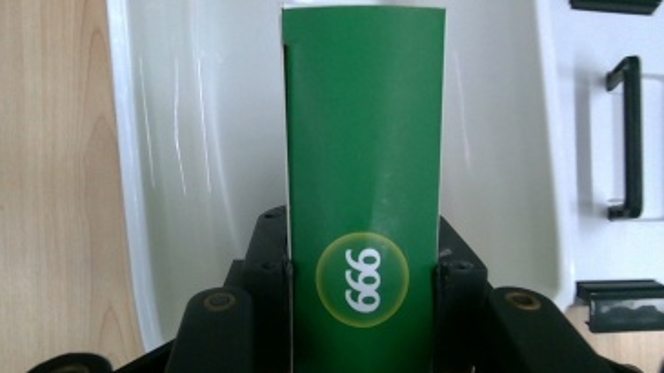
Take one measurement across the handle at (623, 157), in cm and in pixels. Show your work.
Physical size ≈ 10.4 cm
Edges: (622, 59), (625, 219)
Size in the image = √((625 − 622)² + (219 − 59)²) = 160 px
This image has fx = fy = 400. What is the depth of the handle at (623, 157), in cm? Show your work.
Distance = focal length × physical size ÷ size in the image = 400 × 10.4 ÷ 160 = 26.0 cm
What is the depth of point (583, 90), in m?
0.28
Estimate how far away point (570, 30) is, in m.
0.28
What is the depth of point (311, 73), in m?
0.07
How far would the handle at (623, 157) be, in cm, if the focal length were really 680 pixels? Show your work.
Distance = focal length × physical size ÷ size in the image = 680 × 10.4 ÷ 160 = 44.2 cm
